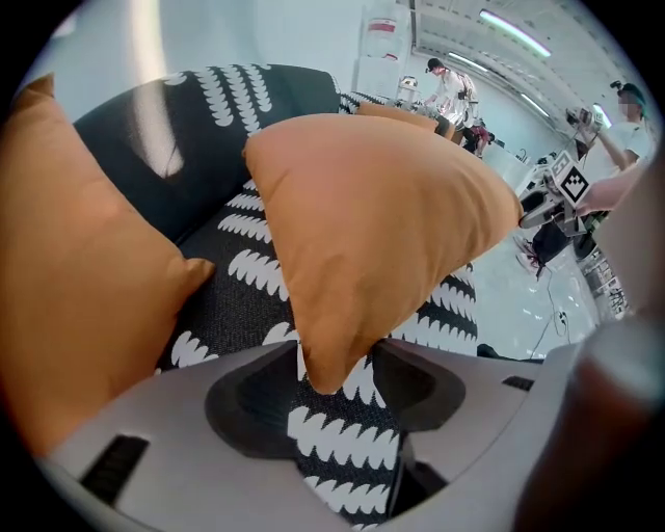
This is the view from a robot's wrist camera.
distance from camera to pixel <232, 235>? 228 mm.
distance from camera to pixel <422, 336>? 159 mm.
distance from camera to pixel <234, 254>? 204 mm.
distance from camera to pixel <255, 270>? 188 mm.
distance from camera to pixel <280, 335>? 145 mm.
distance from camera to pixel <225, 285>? 174 mm.
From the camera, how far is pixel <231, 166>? 269 mm.
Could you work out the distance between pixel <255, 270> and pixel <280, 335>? 90 mm.
